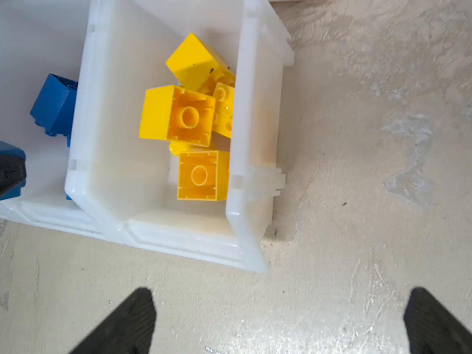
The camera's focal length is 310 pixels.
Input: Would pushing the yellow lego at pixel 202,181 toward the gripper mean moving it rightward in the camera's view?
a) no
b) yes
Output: b) yes
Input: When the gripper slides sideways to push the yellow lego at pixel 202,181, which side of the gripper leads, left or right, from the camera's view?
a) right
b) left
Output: b) left
